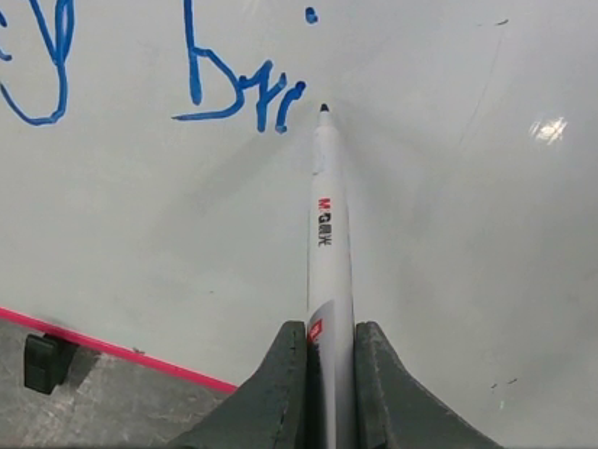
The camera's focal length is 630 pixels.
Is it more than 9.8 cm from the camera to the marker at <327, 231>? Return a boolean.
True
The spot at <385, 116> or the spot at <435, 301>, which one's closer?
Between the spot at <435, 301> and the spot at <385, 116>, the one closer to the camera is the spot at <385, 116>.
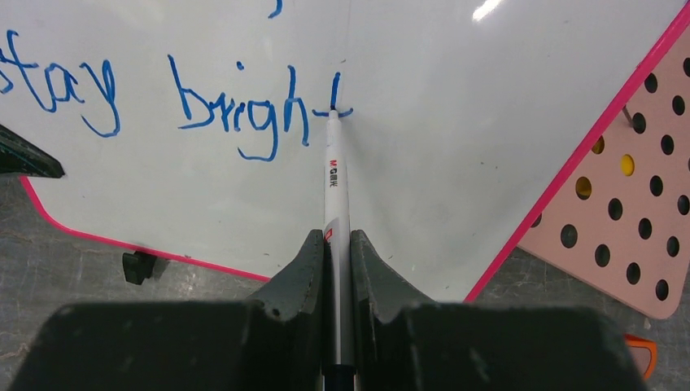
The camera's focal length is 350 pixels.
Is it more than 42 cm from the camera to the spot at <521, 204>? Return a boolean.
False
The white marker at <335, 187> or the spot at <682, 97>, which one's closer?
Between the spot at <682, 97> and the white marker at <335, 187>, the one closer to the camera is the white marker at <335, 187>.
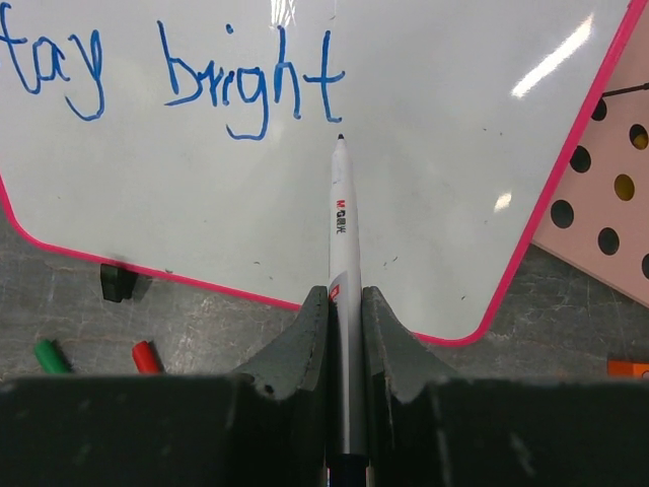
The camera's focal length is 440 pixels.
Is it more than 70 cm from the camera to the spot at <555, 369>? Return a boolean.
False
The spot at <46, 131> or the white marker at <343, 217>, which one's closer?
Between the white marker at <343, 217> and the spot at <46, 131>, the one closer to the camera is the white marker at <343, 217>.
